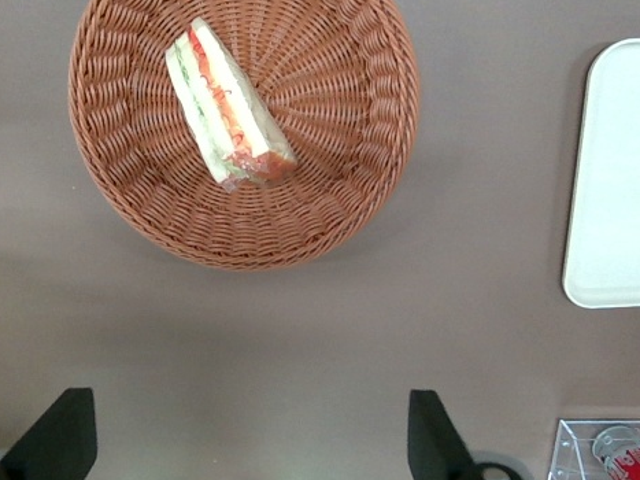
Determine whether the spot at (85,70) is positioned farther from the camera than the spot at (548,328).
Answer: no
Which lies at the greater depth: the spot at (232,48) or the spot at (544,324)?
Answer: Probably the spot at (544,324).
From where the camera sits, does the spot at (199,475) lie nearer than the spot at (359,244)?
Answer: no
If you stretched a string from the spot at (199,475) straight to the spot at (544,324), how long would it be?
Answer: It's about 43.5 cm.
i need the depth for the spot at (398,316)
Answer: Close to 57.3 cm.
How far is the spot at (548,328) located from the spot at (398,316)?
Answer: I'd say 16.4 cm.
